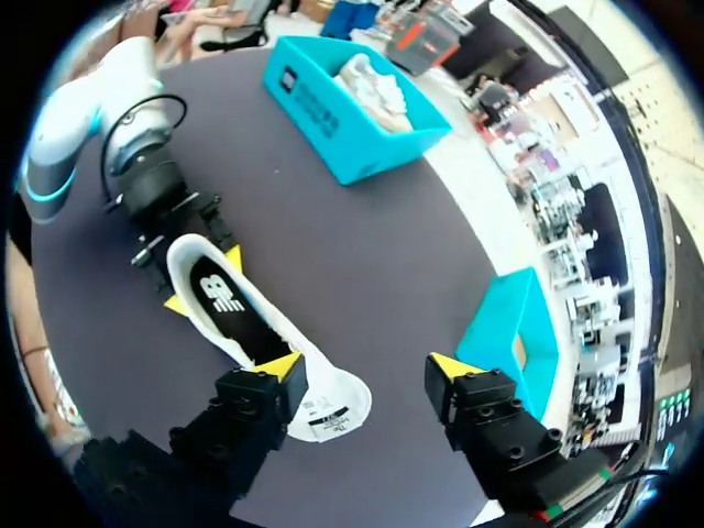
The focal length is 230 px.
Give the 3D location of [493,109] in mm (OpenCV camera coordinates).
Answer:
(2598, -3326, 3397)

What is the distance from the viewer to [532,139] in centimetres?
320.5

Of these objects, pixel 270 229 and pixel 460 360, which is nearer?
pixel 270 229

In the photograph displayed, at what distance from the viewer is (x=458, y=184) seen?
2293mm

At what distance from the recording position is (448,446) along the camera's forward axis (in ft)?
1.272

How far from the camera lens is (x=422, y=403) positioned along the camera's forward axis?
1.259ft

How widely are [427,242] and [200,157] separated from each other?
0.483 m

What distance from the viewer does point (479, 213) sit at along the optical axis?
7.709 feet

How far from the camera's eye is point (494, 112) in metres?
3.440

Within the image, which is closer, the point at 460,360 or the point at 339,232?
the point at 339,232

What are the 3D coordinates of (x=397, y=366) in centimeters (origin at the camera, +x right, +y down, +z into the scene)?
(5.2, 16.7, 37.6)

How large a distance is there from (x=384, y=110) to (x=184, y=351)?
605 mm

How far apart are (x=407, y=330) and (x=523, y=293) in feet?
0.976

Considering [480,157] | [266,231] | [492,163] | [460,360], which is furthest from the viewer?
[492,163]

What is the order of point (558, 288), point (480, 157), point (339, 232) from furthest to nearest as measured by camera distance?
1. point (558, 288)
2. point (480, 157)
3. point (339, 232)

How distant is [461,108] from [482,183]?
2369mm

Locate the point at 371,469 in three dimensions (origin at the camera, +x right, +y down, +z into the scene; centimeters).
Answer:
(0.7, 34.5, 29.3)

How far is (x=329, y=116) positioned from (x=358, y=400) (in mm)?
439

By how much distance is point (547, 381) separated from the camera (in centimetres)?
50.8

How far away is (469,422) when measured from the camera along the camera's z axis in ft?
0.209

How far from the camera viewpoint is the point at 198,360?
22.3 cm

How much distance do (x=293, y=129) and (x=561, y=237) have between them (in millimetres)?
5736

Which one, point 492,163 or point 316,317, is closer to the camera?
point 316,317
